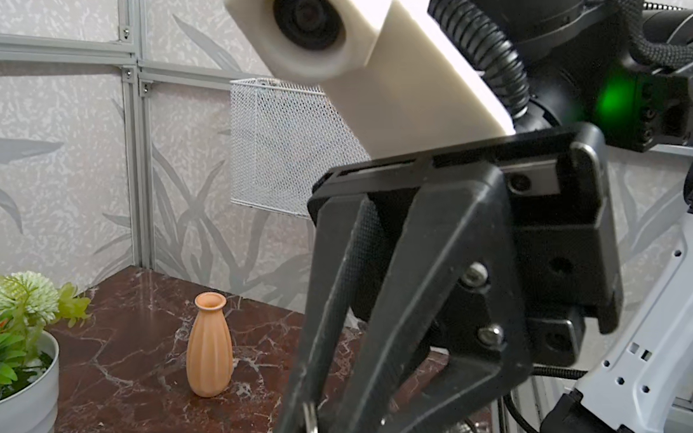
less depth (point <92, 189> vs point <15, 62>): Point <15, 62>
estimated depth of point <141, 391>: 54.3 cm
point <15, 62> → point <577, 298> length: 73.8 cm
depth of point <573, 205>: 12.9 cm
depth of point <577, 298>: 13.8 cm
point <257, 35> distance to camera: 12.1 cm
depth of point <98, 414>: 49.7 cm
